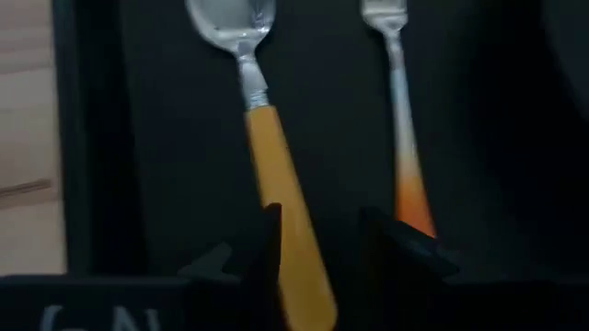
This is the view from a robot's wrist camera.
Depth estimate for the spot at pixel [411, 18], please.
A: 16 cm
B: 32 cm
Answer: A
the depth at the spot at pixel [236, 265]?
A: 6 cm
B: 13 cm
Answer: A
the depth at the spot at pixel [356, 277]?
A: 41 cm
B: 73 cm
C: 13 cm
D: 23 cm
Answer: C
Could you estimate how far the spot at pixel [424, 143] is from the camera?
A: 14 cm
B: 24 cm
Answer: A
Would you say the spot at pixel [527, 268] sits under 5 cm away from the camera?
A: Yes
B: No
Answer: B
